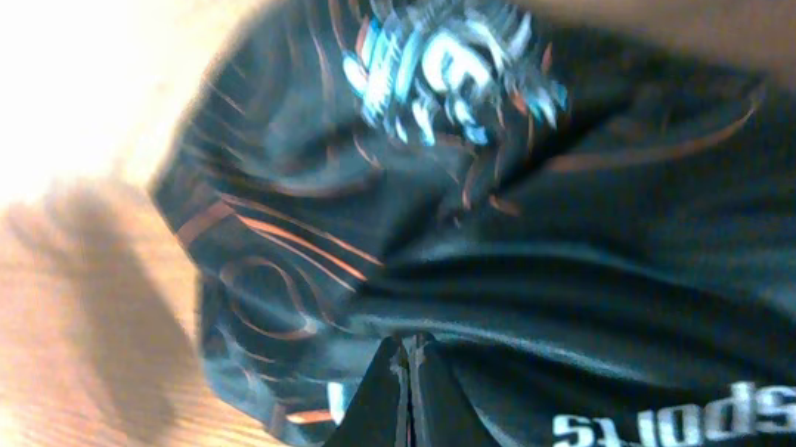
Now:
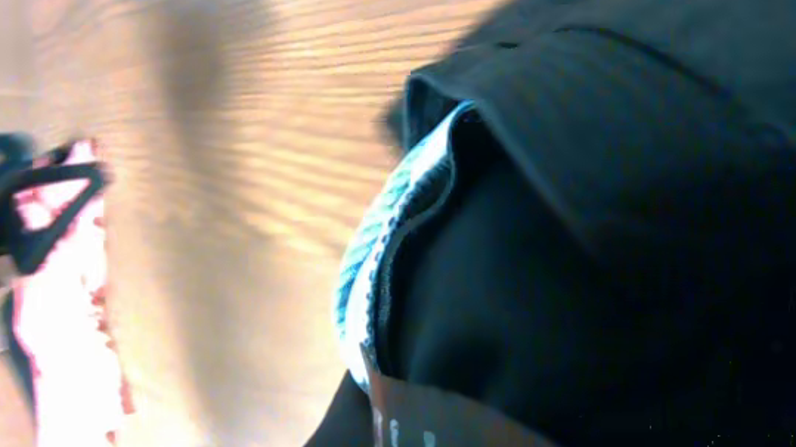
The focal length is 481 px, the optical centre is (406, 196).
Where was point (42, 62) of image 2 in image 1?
out of view
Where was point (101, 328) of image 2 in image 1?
out of view
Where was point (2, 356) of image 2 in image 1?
out of view
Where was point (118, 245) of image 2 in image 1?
out of view
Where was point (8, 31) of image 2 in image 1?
out of view
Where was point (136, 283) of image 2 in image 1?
out of view
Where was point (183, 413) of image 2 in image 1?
out of view
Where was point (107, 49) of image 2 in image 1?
out of view
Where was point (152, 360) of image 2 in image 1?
out of view
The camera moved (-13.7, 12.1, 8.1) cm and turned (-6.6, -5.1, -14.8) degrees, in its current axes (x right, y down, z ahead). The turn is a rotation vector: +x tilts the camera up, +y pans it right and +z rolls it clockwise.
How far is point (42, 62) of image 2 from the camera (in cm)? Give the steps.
Match in image 1: out of view, so can't triangulate
Depth ≈ 67.7 cm
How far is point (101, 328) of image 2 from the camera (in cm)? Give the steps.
Match in image 1: out of view, so can't triangulate
Depth ≈ 56.9 cm
